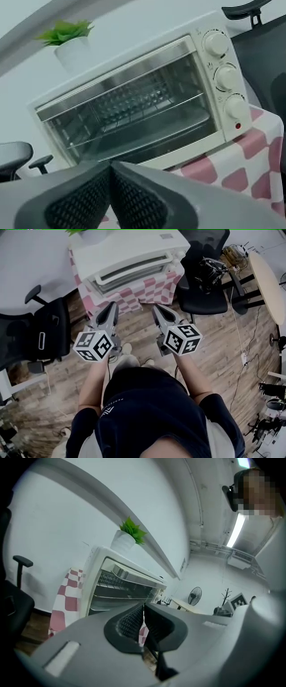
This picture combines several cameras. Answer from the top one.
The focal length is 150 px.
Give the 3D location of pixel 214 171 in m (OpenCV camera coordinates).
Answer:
(0.154, 0.121, 0.314)

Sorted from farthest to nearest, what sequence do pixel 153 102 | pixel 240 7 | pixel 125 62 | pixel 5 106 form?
pixel 5 106
pixel 240 7
pixel 153 102
pixel 125 62

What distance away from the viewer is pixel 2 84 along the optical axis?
832 millimetres

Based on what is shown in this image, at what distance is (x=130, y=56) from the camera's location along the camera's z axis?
0.238m

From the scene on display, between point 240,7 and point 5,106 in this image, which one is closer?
point 240,7

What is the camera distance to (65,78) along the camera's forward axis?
84.7 centimetres

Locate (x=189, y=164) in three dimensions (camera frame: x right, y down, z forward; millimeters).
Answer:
(103, 110, 329)

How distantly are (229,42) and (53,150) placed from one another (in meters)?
0.414

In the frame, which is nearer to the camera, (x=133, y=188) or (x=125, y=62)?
(x=133, y=188)

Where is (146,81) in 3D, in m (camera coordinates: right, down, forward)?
(0.012, -0.109, 0.497)

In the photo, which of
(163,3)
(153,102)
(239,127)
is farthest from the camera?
(163,3)

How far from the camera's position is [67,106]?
0.839 ft

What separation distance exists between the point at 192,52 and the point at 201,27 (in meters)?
0.045

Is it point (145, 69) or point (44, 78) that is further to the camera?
point (44, 78)

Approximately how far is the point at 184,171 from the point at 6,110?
1.303 meters

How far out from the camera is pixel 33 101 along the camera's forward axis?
249 mm

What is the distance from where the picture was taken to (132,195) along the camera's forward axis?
88 mm

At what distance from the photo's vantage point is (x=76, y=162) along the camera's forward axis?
323 mm

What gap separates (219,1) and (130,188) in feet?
3.631

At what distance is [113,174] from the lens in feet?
0.334

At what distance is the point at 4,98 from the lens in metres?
0.864

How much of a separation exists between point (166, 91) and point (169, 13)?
58.2 centimetres

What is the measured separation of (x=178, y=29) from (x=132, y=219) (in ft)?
0.846
